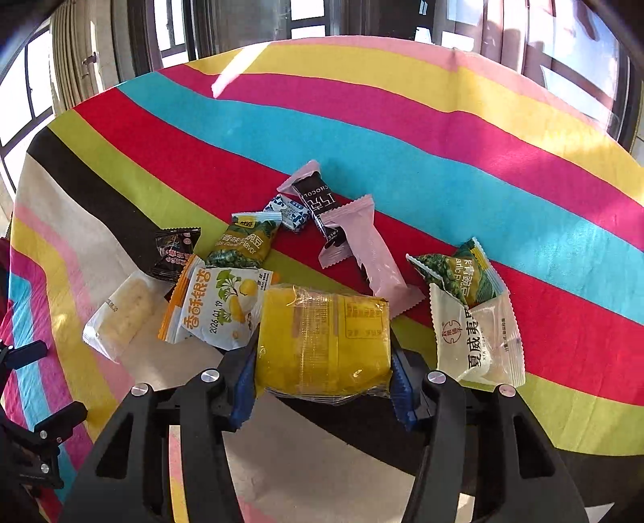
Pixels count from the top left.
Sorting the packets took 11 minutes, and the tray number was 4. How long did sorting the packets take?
11 minutes
Let me know the depth of the yellow packet at [324, 341].
9 cm.
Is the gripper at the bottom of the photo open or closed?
The gripper is open, with its jaws apart.
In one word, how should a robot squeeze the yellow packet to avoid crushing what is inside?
Gently
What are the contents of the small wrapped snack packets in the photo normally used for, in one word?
Eating
How much distance lies between the yellow packet at [324, 341] and the point at [510, 124], point to point?
21 cm.
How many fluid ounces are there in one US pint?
There are 16 US fluid ounces in one US pint.
